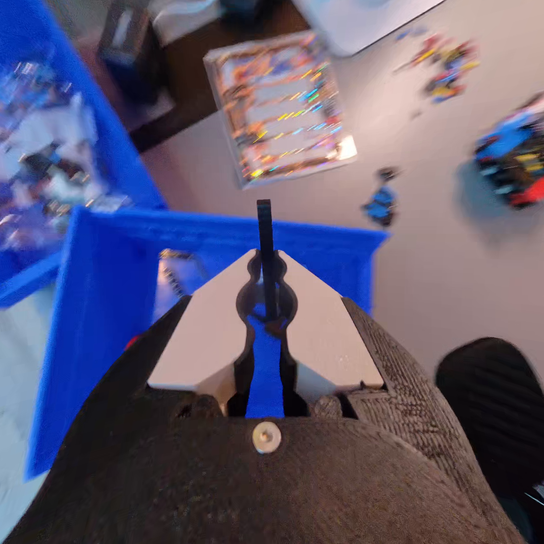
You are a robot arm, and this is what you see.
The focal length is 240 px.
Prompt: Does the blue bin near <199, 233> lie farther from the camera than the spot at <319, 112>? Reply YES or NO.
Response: NO

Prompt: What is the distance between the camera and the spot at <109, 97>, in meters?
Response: 0.313

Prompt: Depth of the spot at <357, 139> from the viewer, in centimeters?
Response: 33.9

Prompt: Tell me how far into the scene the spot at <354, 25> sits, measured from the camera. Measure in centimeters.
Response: 34.9

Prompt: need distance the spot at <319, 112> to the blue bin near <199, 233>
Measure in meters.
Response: 0.251

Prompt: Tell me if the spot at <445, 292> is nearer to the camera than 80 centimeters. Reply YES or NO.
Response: YES

